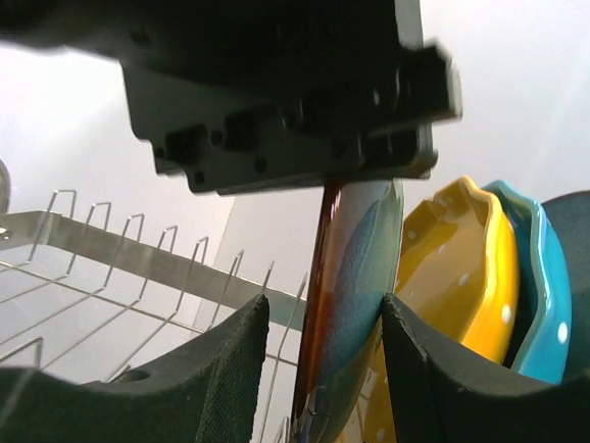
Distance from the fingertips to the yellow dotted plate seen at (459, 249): 10.3 cm.
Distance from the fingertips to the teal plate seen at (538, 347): 7.8 cm.
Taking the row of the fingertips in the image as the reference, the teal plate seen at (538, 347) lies below it.
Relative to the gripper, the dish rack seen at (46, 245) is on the left.
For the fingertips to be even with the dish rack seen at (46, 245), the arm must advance 13.8 cm.
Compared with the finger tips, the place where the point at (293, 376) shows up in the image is lower.
